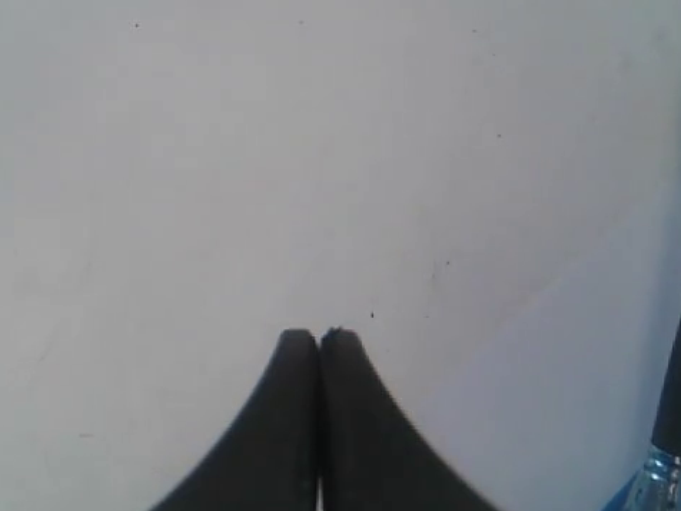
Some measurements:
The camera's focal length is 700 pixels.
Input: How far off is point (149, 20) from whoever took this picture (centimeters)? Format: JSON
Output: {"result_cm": 33.0}
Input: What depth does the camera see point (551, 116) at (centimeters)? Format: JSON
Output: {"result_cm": 35.6}
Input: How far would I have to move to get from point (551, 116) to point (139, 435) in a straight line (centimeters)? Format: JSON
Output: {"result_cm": 24.4}
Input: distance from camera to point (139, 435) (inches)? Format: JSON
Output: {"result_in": 10.7}
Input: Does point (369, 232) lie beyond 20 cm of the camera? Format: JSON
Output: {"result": true}
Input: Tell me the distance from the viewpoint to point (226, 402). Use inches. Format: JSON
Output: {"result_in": 11.1}
